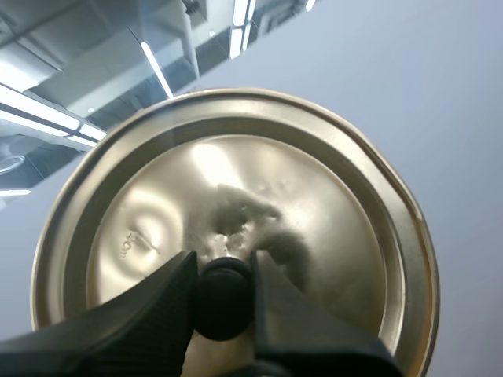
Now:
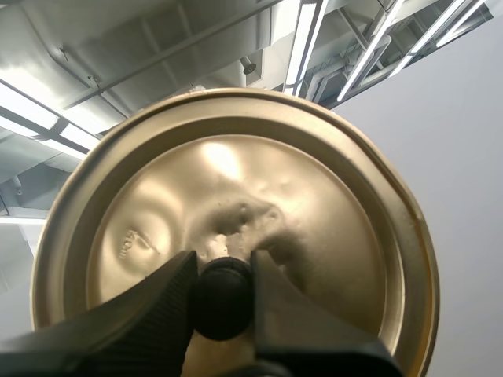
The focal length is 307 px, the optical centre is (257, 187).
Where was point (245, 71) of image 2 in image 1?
[188, 11]
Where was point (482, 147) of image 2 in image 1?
[422, 73]
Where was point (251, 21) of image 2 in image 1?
out of view
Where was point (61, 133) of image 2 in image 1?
out of view
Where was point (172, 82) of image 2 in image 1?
[105, 26]
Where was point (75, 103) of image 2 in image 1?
out of view
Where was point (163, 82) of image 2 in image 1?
[95, 25]
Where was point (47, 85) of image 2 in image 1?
out of view
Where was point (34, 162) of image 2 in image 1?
out of view
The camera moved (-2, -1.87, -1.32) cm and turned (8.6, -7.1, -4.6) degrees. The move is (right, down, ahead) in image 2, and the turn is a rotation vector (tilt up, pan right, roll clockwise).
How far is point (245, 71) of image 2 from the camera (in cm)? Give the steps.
In image 1: (188, 11)
Lens distortion: small
With the camera's turn undone = (188, 11) rotated by (-8.6, 7.1, 4.6) degrees = (242, 67)
Parallax in y = 67 − 71 = -4 px, too small to triangulate
Depth by eye ≈ 152.2 cm
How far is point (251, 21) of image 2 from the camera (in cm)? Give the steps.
In image 1: out of view, so can't triangulate
Depth by eye ≈ 125.7 cm
